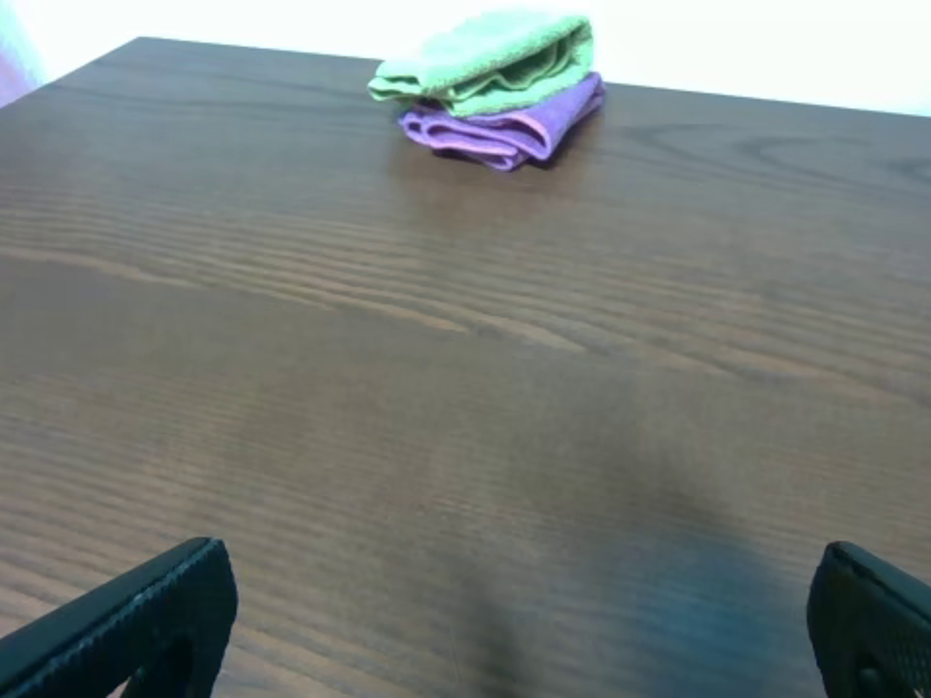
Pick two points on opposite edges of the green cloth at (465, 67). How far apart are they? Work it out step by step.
Actual span ~ 17.0 cm
Edge pixels: (369, 87), (591, 42)
Span in pixels = sqrt((591 - 369)**2 + (87 - 42)**2) = 227 px
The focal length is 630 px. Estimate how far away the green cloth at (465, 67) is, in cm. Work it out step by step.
Distance = focal length * actual span / span in pixels = 630 * 17.0 / 227 = 47.2 cm
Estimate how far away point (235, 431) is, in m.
0.29
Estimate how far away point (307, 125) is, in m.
0.51
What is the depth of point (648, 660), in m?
0.22
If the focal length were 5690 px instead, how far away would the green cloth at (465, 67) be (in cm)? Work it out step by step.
Distance = focal length * actual span / span in pixels = 5690 * 17.0 / 227 = 426.1 cm
